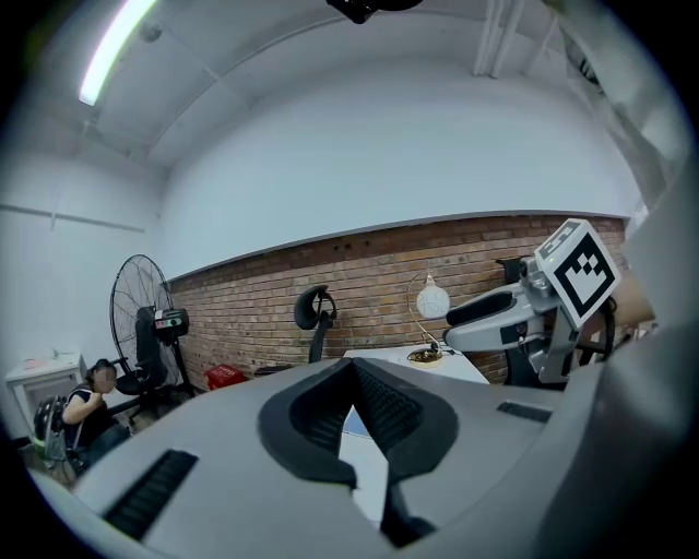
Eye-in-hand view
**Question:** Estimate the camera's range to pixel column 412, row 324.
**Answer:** 90.3 cm

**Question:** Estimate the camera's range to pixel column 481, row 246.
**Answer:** 81.8 cm

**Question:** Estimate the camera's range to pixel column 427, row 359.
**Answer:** 63.1 cm

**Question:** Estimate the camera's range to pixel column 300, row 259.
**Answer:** 105.1 cm

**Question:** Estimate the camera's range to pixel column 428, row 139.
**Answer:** 73.5 cm

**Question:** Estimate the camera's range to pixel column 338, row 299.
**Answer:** 99.8 cm

